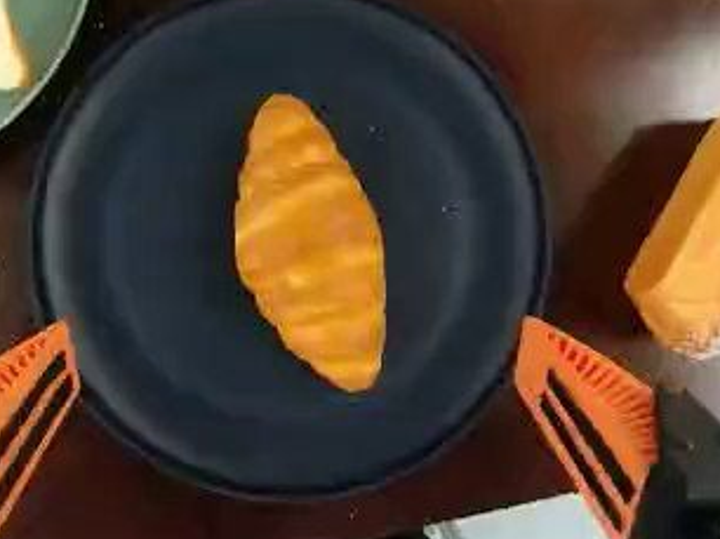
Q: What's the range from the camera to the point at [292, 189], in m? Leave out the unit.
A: 0.248
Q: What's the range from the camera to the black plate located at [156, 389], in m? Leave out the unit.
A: 0.276
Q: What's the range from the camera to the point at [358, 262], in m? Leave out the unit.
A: 0.252
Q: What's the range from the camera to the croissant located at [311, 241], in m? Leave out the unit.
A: 0.245
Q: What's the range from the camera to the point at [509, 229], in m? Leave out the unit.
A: 0.291
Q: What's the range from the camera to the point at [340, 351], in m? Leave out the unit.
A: 0.259
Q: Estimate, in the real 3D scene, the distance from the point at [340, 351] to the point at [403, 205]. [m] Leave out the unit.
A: 0.085
